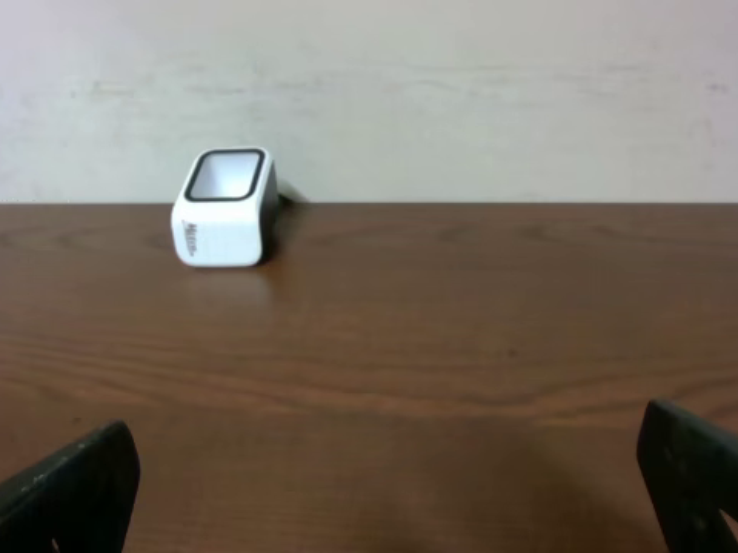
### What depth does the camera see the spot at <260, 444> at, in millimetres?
About 309 millimetres.

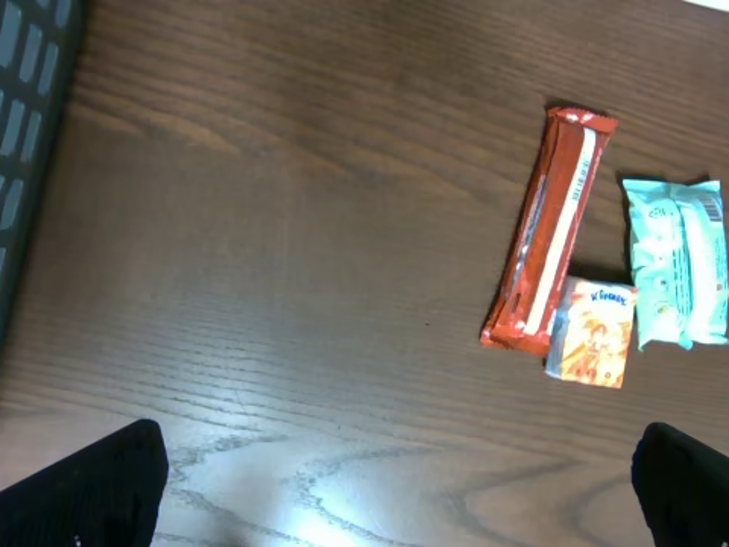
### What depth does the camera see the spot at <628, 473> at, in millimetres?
About 376 millimetres.

